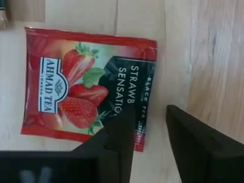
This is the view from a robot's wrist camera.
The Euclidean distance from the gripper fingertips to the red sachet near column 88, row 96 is 37 mm.
